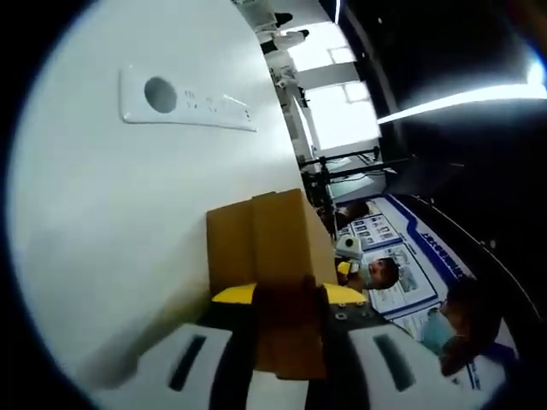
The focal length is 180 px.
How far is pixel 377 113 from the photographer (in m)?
3.76

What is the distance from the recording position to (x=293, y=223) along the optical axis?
0.362ft

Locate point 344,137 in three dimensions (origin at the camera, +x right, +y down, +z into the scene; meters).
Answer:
(1.569, -1.898, 4.230)

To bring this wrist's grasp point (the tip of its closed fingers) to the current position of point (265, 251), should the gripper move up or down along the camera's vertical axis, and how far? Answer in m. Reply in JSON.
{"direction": "up", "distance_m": 0.024}

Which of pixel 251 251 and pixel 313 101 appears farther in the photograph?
pixel 313 101

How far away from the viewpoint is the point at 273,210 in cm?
11.5

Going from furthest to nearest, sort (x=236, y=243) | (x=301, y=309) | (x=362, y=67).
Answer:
(x=362, y=67)
(x=236, y=243)
(x=301, y=309)

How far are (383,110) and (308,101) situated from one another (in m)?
1.94

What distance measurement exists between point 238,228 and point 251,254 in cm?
2.1

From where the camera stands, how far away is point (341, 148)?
4363 millimetres

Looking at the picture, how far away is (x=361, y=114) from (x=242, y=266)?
198.36 inches

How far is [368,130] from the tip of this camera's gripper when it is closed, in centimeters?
502.5

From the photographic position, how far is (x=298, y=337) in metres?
0.09

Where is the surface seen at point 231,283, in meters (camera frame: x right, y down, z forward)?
(-0.037, 0.050, 0.112)

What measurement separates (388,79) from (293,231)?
183.42 inches

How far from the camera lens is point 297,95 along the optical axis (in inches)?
143.48

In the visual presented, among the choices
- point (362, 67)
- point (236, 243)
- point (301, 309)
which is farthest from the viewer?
point (362, 67)

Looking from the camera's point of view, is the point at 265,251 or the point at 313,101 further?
the point at 313,101

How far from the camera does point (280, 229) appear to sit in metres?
0.11

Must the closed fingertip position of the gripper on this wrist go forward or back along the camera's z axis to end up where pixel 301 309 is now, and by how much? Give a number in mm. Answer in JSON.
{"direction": "back", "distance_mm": 26}

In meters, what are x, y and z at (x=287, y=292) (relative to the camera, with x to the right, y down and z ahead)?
(0.002, 0.051, 0.102)

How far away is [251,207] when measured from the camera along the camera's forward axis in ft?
0.39

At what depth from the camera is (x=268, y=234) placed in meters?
0.11

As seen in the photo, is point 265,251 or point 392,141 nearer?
point 265,251

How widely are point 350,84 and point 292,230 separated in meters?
5.13

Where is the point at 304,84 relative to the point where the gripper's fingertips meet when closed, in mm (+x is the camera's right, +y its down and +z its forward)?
(512, -3261, 3624)

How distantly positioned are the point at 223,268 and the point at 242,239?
26mm
